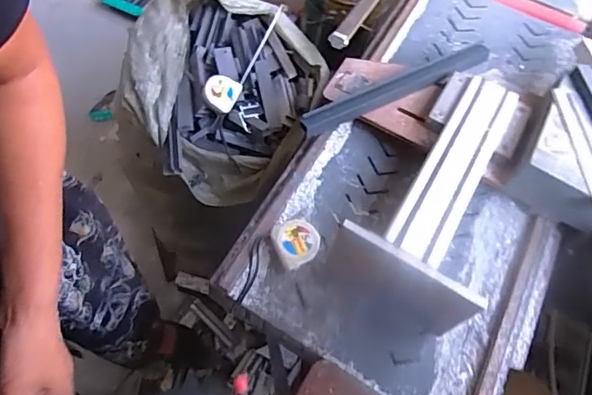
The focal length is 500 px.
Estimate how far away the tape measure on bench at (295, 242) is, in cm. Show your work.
Endpoints: (286, 221), (307, 264)
True span: about 7.1 cm
Span in pixels = sqrt((307 - 286)^2 + (264 - 221)^2) = 48 px
Distance from the camera = focal length * true span / span in pixels = 500 * 7.1 / 48 = 74.0 cm
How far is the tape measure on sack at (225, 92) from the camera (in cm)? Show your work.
Endpoints: (204, 85), (237, 101)
True span: about 7.1 cm
Span in pixels = sqrt((237 - 204)^2 + (101 - 85)^2) = 37 px
Distance from the camera = focal length * true span / span in pixels = 500 * 7.1 / 37 = 95.9 cm
